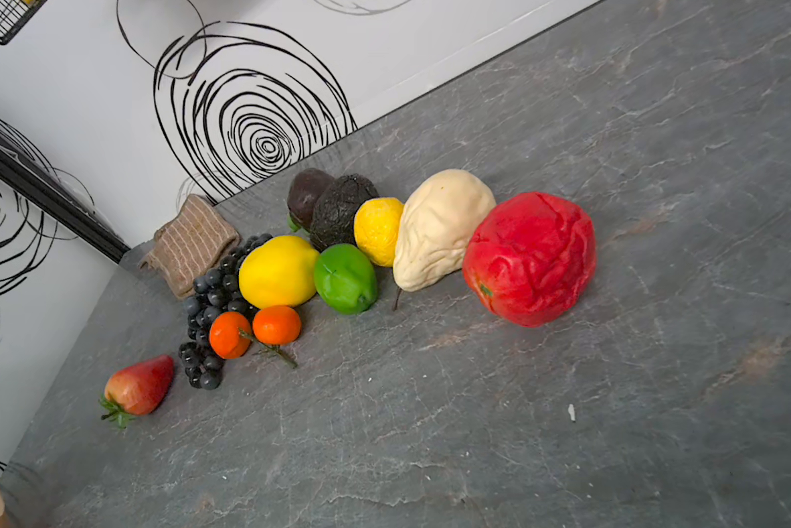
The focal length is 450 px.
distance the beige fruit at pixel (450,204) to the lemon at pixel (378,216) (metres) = 0.07
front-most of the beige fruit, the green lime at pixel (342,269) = beige fruit
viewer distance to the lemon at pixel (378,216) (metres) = 0.37
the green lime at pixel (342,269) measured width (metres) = 0.05
